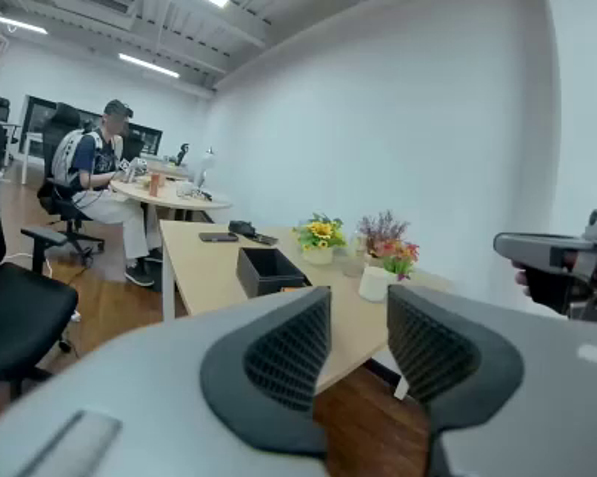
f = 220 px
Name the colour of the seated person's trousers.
White or off-white
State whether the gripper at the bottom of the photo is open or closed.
The gripper is open, with a gap between its two fingers.
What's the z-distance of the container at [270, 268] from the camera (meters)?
~0.791 metres.
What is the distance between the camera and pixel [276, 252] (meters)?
~0.785 metres.
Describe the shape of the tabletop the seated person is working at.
Round, with a curved edge
